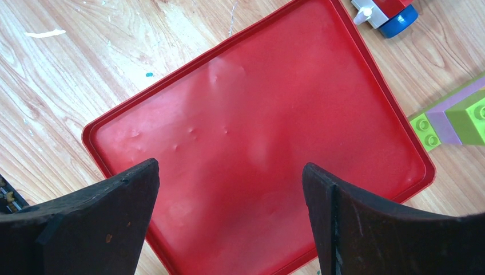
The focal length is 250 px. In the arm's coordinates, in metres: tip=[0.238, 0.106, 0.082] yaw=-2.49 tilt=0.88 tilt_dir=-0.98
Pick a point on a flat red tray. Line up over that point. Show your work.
Flat red tray: at (257, 144)
Where the gripper would land: (228, 156)
Error right in the image ≈ 0.026 m
Error up in the image ≈ 0.011 m
Image right, in the arm's axes = (cos(yaw), sin(yaw)) = (cos(-2.49), sin(-2.49)) = (-0.795, -0.606)
Image up, in the arm's axes = (-sin(yaw), cos(yaw)) = (0.606, -0.795)
Move = error right * image right + error up * image up = 0.026 * (-0.795, -0.606) + 0.011 * (0.606, -0.795) = (-0.014, -0.025) m
Target = tip + move = (0.238, 0.106) + (-0.014, -0.025) = (0.224, 0.081) m
Distance to move = sqrt((-0.014)^2 + (-0.025)^2) = 0.029 m
Lined up before moving (within 0.02 m)? 0.029 >= 0.02, so no
